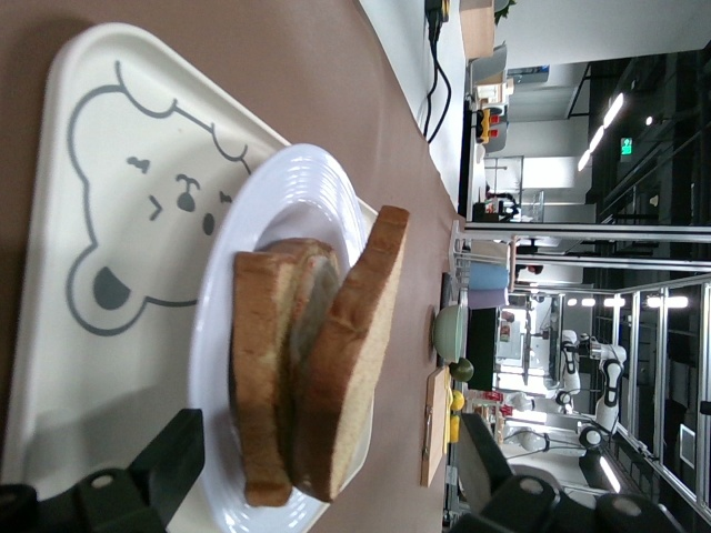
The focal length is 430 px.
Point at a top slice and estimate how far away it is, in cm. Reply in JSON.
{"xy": [353, 355], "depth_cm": 16.9}
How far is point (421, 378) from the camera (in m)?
0.850
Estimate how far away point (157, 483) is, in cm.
11.7
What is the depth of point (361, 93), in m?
0.427
